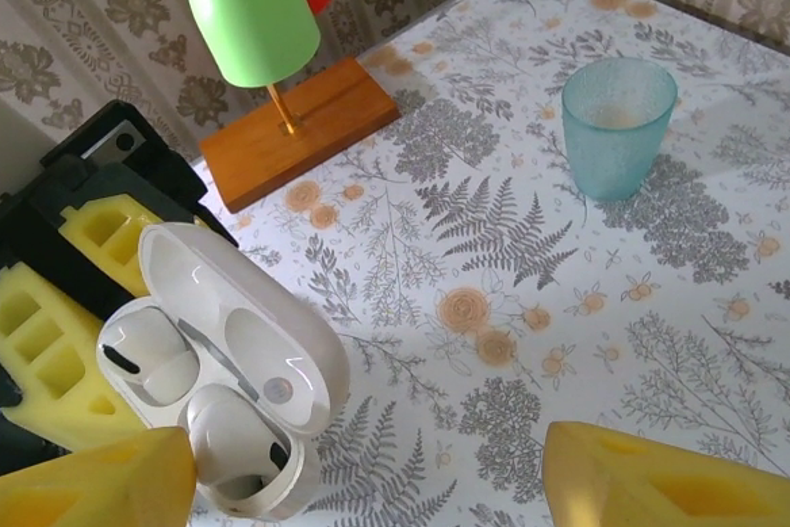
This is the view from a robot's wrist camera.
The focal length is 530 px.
**If the earbud at (x=144, y=347) were mistakenly moved to exactly where the cup is, would it shift to the left or right?
(A) right
(B) left**
A

**To slide the earbud at (x=144, y=347) to the nearest side edge of the photo, which way should it move, right or left?
(A) right
(B) left**
B

**Which side of the frame should the arm head for if it wants to avoid the charging case at (x=260, y=344): left or right?
(A) left
(B) right**
B

**Which vertical line of a 3x3 composition grid lies closer to the cup: right or left?
(A) left
(B) right**
B

**With depth measured from the camera, does `depth(the cup) < depth(the earbud at (x=144, y=347))` hold?
(A) yes
(B) no**
B

